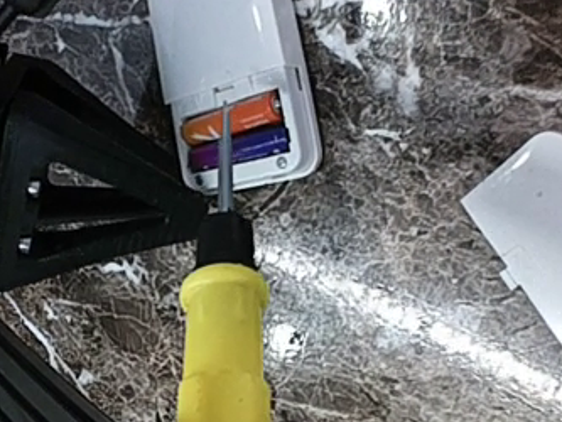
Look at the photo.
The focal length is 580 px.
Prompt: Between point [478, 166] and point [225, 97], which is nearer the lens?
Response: point [478, 166]

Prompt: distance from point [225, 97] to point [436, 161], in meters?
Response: 0.074

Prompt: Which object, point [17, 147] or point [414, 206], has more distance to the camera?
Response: point [414, 206]

